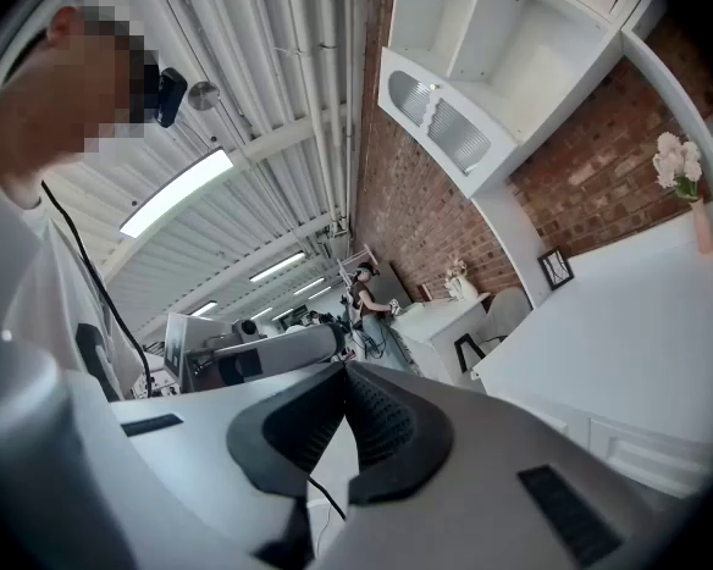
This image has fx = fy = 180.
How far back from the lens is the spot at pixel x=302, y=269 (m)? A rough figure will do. 4.16
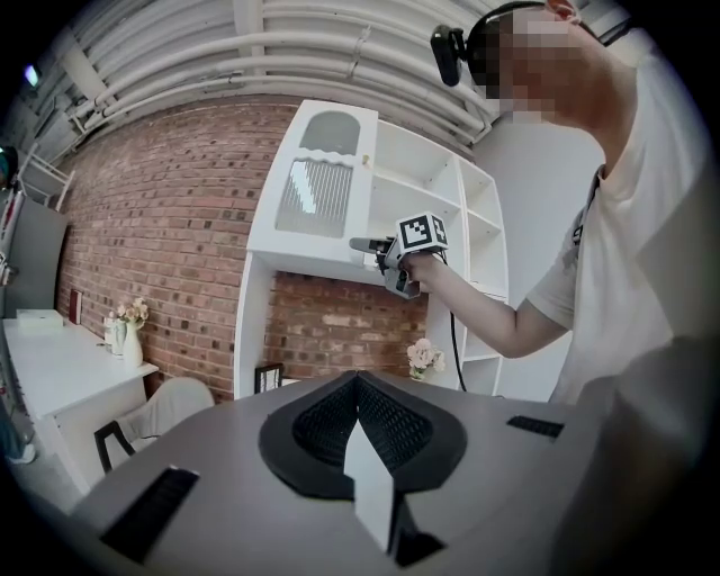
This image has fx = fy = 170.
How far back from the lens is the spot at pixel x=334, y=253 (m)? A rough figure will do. 0.41
